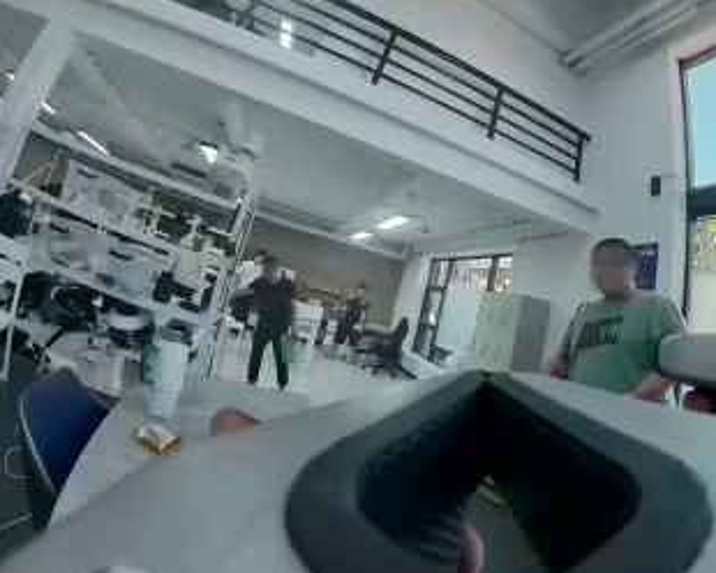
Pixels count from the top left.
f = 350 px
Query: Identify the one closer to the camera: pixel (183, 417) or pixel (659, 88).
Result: pixel (183, 417)
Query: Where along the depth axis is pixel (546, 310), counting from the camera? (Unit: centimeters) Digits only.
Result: 374
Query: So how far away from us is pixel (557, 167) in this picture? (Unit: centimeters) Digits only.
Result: 341
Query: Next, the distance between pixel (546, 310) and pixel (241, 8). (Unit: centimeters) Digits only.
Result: 454
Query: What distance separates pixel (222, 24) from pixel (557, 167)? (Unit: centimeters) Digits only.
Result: 365
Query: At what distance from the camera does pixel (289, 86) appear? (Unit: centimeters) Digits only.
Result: 251
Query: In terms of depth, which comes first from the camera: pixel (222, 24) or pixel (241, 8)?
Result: pixel (222, 24)
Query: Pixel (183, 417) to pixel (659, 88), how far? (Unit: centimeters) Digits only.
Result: 458
